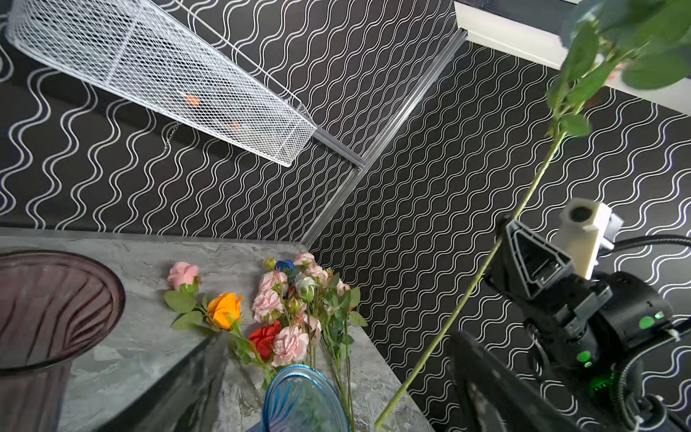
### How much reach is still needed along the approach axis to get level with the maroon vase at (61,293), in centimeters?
8.7 centimeters

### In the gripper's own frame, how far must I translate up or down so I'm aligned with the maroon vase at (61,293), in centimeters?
6.6 centimeters down

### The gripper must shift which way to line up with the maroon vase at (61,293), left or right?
left

